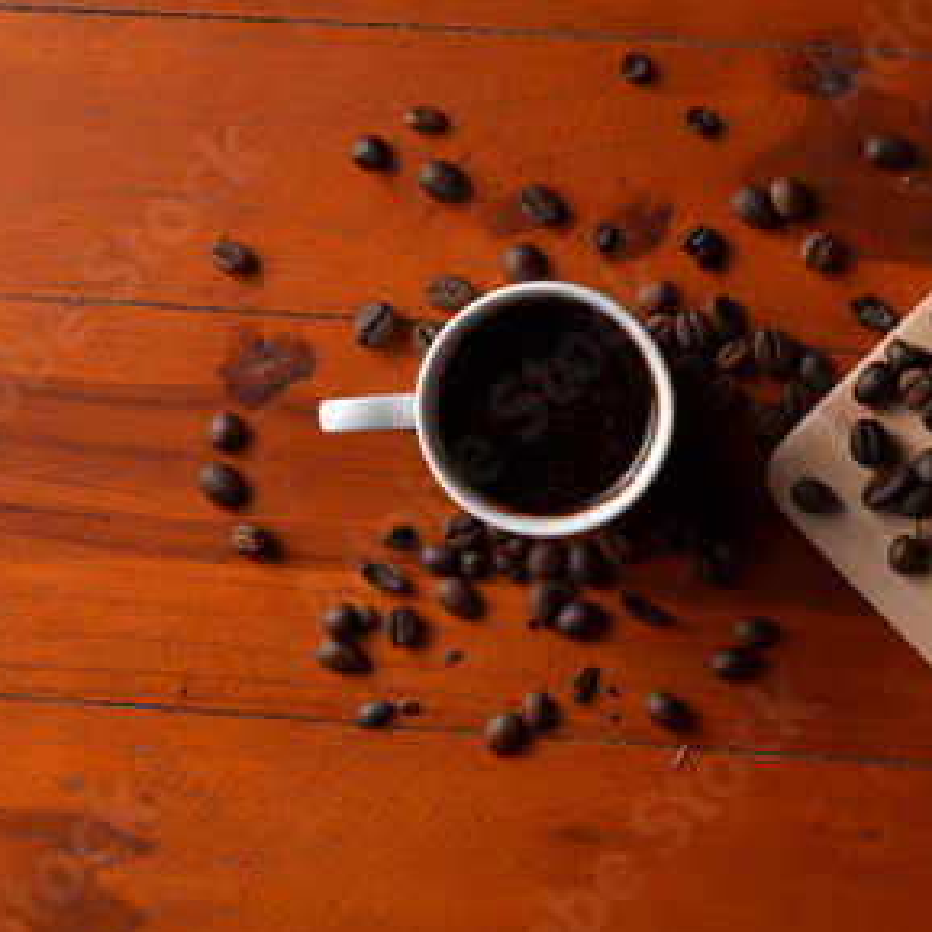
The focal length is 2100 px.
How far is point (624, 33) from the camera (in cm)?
61.0
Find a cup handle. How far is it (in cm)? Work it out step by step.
Position in the image: (369, 414)
Edge pixels: (317, 417), (414, 411)
Size in the image = √((414 − 317)² + (417 − 411)²) = 97 px
Real size ≈ 2.5 cm
Distance = focal length × real size ÷ size in the image = 2100 × 2.5 ÷ 97 = 54.1 cm
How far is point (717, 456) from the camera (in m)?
0.598
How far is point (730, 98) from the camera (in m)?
0.607
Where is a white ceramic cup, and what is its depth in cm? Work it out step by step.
Position in the image: (456, 472)
Edge pixels: (324, 404), (672, 420)
Size in the image = √((672 − 324)² + (420 − 404)²) = 348 px
Real size ≈ 8.9 cm
Distance = focal length × real size ÷ size in the image = 2100 × 8.9 ÷ 348 = 53.7 cm
